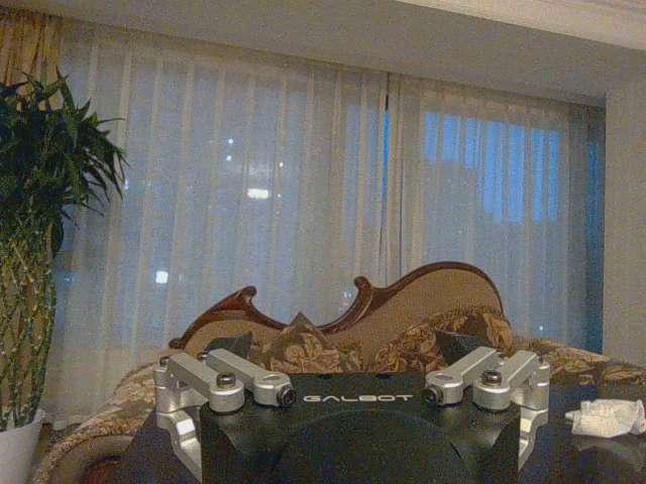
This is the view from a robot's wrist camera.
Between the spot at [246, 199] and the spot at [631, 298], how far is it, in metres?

I get 2.402 metres.

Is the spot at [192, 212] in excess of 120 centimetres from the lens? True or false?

true

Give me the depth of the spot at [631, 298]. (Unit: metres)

The depth is 2.315 metres.

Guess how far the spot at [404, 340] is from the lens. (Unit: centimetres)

Close to 183.2 centimetres.

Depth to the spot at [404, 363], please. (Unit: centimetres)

That's 174.6 centimetres.

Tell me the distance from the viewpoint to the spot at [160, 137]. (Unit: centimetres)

Maybe 247.6 centimetres.

